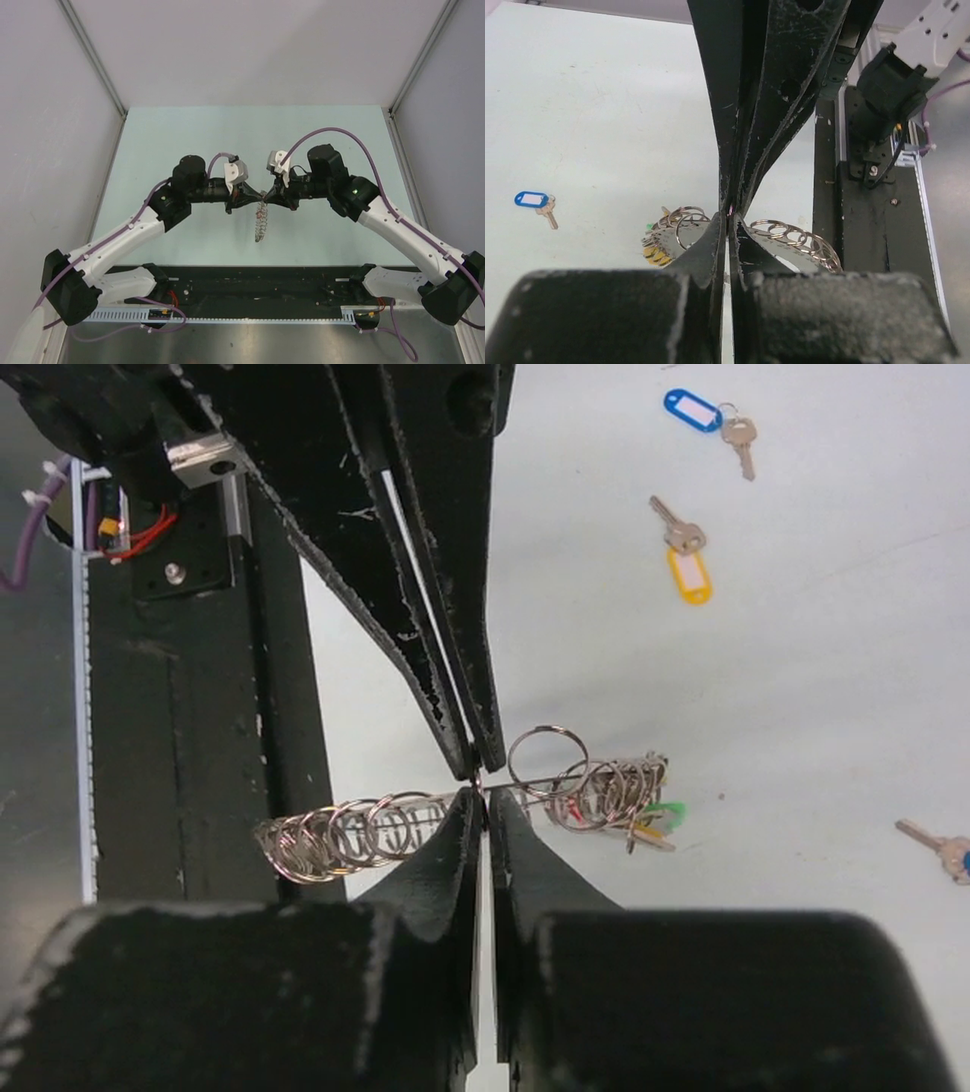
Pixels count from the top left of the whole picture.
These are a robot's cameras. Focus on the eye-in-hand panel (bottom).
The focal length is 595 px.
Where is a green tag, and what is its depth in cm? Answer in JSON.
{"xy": [666, 814], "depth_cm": 37.7}
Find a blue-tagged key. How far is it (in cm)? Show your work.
Position in the image: (696, 410)
Endpoints: (664, 396), (719, 423)
Apparent size = √((719 - 664)² + (423 - 396)²) = 61 px
True size ≈ 4.8 cm
Depth = focal length × true size / apparent size = 595 × 4.8 / 61 = 46.8 cm
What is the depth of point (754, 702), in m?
0.391
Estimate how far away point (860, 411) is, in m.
0.439
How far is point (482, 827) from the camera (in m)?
0.117
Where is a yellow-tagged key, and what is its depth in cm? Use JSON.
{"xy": [685, 563], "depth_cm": 41.7}
